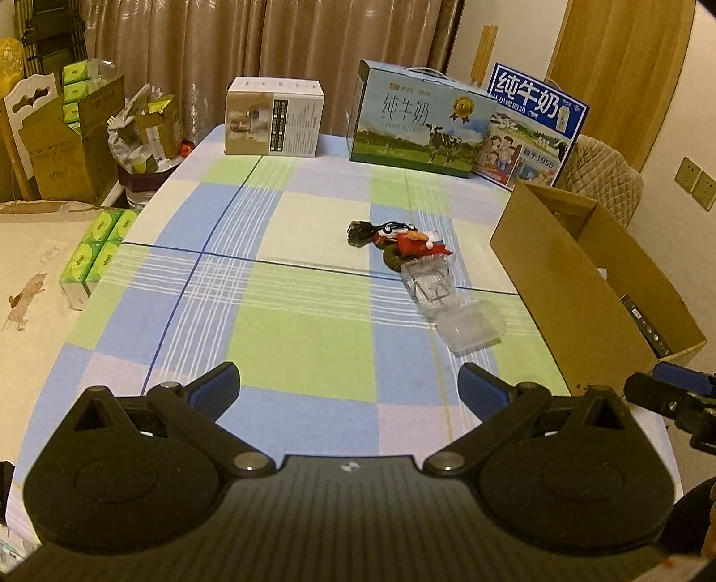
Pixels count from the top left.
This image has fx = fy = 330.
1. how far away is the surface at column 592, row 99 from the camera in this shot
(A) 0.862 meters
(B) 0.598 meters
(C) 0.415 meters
(B)
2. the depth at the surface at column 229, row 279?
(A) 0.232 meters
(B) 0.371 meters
(B)
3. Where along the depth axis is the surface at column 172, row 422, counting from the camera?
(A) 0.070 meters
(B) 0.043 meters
(A)
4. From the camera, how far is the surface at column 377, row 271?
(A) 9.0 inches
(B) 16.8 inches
(B)
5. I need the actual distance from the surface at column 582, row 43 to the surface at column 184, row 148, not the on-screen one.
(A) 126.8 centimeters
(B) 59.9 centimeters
(A)
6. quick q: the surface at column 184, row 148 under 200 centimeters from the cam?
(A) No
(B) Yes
(B)
